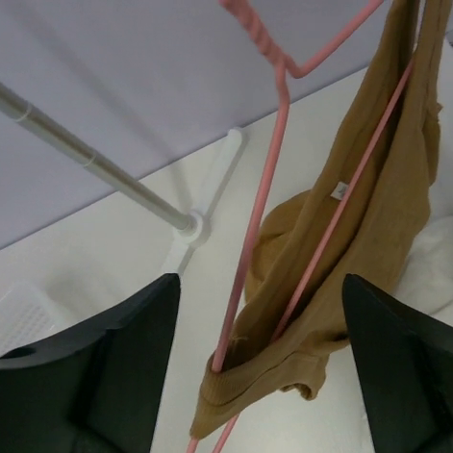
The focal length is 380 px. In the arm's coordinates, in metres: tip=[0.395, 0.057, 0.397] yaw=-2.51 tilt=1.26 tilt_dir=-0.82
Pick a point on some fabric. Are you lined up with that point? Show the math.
Fabric: at (283, 360)
Where the gripper would land if lowered vertically: (314, 317)
Gap right in the picture ≈ -0.021 m
Gap up in the picture ≈ -0.025 m
Picture right, in the arm's axes = (cos(yaw), sin(yaw)) = (cos(-2.51), sin(-2.51)) = (-0.807, -0.590)
Picture up, in the arm's axes = (-sin(yaw), cos(yaw)) = (0.590, -0.807)
Move = gap right × picture right + gap up × picture up = -0.021 × (-0.807, -0.590) + (-0.025) × (0.590, -0.807) = (0.002, 0.033) m
Goal = tip + move = (0.395, 0.057) + (0.002, 0.033) = (0.397, 0.090) m
Length of the move = √(0.002² + 0.033²) = 0.033 m
Lined up (within 0.02 m)? 0.033 ≥ 0.02, so no
